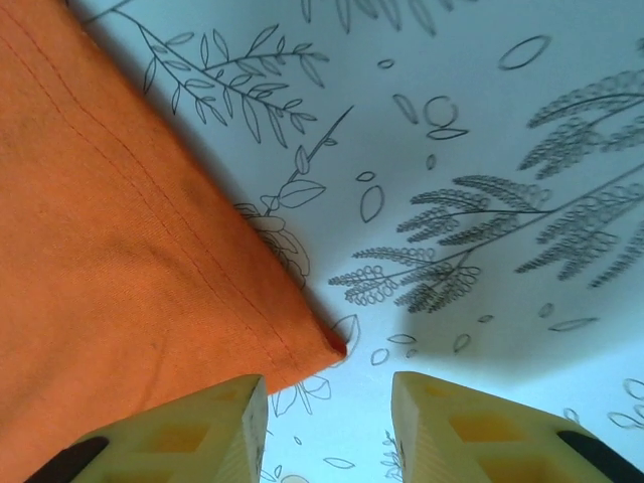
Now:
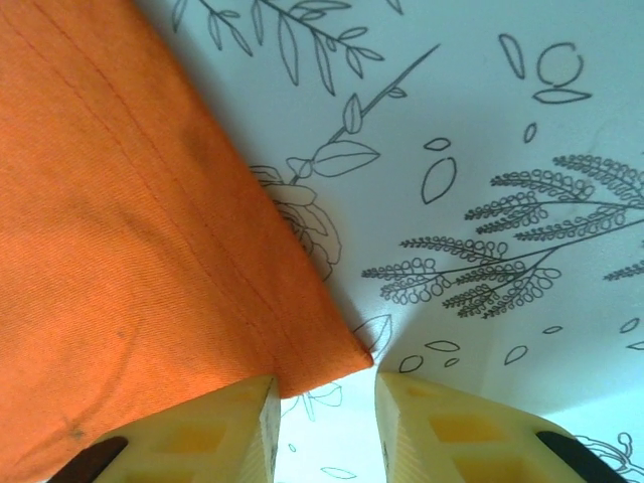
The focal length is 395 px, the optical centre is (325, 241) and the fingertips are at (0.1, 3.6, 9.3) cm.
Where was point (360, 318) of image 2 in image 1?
[333, 319]
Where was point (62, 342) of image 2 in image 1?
[111, 355]
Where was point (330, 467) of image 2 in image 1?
[331, 457]
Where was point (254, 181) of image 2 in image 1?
[237, 215]
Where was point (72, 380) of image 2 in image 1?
[120, 388]
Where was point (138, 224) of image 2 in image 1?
[160, 254]
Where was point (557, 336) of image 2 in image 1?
[491, 324]
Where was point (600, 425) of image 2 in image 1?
[547, 401]
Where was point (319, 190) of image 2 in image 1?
[286, 218]
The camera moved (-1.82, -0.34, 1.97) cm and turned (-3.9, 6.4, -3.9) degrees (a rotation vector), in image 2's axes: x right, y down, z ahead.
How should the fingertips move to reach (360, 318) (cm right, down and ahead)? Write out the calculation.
Match in image 1: (333, 319)
Lens distortion: small
Corrected for the turn = (333, 319) rotated by (3.9, -6.4, 3.9) degrees = (285, 291)
Parallax in x = 285 - 360 = -75 px
Pixels from centre = 285 - 325 = -40 px
Depth = (focal length * move right - pixels from centre * move ahead) / parallax = (395 * (-1.82) - (-40) * 1.97) / (-75) = (-718.9 - (-78.8)) / (-75) = -640.1 / (-75) = 8.5 cm
Right of the camera = (x - centre x) * depth / focal length = (360 - 325) * 8.5 / 395 = 0.8 cm
Down from the camera = (y - centre y) * depth / focal length = (318 - 241) * 8.5 / 395 = 1.7 cm
Offset = (right, down, depth) - fingertips = (0.8, 1.7, 8.5) - (0.1, 3.6, 9.3) = (0.7, -1.9, -0.8) cm
Between the fingers? no
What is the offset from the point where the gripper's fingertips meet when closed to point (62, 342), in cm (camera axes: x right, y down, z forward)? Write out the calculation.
Match in image 1: (111, 355)
Lens distortion: small
Corrected for the turn = (111, 355) rotated by (3.9, -6.4, 3.9) degrees = (47, 316)
Parallax in y = 316 - 342 = -26 px
Pixels from centre = 316 - 241 = 75 px
Depth = (focal length * move down - pixels from centre * move ahead) / parallax = (395 * (-0.34) - 75 * 1.97) / (-26) = (-134.3 - 147.75) / (-26) = -282.05 / (-26) = 10.8 cm
Right of the camera = (x - centre x) * depth / focal length = (62 - 325) * 10.8 / 395 = -7.2 cm
Down from the camera = (y - centre y) * depth / focal length = (342 - 241) * 10.8 / 395 = 2.8 cm
Offset = (right, down, depth) - fingertips = (-7.2, 2.8, 10.8) - (0.1, 3.6, 9.3) = (-7.3, -0.8, 1.5) cm
Between the fingers? no
